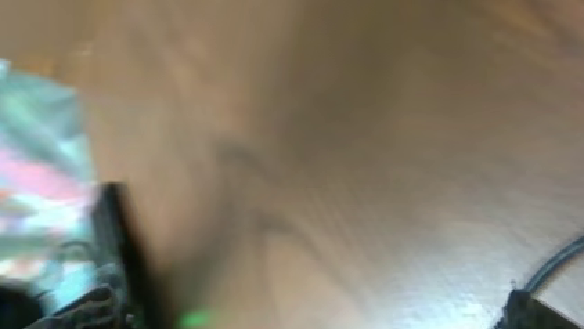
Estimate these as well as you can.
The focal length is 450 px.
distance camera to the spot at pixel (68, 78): 795 mm
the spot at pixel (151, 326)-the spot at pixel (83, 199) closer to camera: the spot at pixel (151, 326)
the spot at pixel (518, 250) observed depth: 217 mm
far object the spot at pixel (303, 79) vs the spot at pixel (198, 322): the spot at pixel (198, 322)
